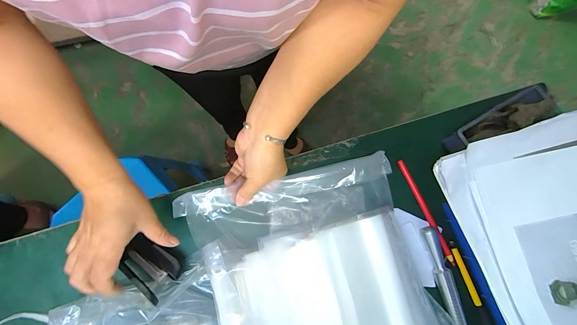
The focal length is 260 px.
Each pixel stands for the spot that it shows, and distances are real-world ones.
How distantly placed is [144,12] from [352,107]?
3.703ft

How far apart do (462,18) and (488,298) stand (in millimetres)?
1466

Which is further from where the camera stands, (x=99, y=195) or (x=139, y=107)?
(x=139, y=107)

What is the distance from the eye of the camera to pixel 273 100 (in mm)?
297

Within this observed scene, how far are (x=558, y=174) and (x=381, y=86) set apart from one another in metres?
1.07

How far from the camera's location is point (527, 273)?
28.6 centimetres

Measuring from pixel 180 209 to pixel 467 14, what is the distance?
1.68 metres

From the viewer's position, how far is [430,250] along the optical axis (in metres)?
0.37

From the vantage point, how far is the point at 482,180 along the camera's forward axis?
301 millimetres

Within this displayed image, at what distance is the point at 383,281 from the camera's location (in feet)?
1.02

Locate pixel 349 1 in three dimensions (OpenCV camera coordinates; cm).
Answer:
(5.7, -14.9, 23.9)

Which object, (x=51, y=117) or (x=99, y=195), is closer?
(x=51, y=117)

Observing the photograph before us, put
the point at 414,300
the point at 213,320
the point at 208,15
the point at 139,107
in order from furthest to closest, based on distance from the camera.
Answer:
1. the point at 139,107
2. the point at 213,320
3. the point at 414,300
4. the point at 208,15

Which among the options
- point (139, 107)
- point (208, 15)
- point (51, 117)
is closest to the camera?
point (208, 15)

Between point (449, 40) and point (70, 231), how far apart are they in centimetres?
165.5

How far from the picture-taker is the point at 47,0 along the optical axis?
6.99 inches

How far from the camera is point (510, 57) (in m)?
1.25

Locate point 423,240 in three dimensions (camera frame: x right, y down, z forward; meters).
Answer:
(0.198, 0.115, 0.380)

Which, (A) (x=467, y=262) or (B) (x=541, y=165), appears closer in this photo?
(B) (x=541, y=165)

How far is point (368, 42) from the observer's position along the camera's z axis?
255mm

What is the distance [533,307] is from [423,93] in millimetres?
1116

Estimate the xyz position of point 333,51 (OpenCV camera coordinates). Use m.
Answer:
(0.044, -0.110, 0.257)

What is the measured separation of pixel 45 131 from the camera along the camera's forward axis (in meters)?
0.26
